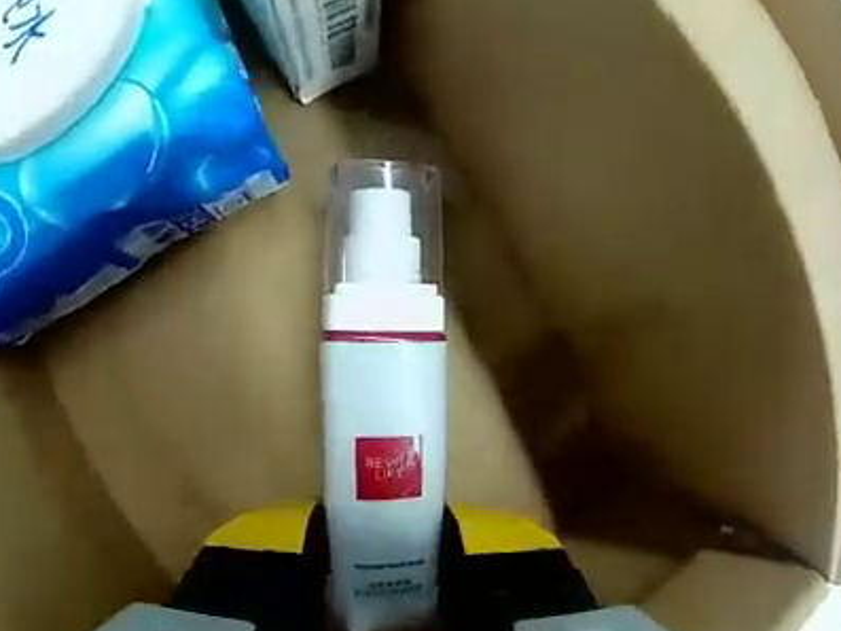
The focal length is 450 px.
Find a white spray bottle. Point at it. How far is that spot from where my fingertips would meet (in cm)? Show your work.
Where the fingertips would meet: at (402, 492), depth ≈ 12.8 cm
White spray bottle: at (384, 426), depth ≈ 9.7 cm
Ahead = object depth - fingertip depth = 9.7 - 12.8 = -3.1 cm
Right of the fingertips ≈ -0.7 cm
Down from the fingertips ≈ -2.9 cm
Distance = √(ahead² + right² + down²) = √((-3.1)² + (-0.7)² + (-2.9)²) = 4.3 cm
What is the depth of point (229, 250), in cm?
12.3
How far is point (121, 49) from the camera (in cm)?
6.7
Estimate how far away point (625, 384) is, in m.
0.100
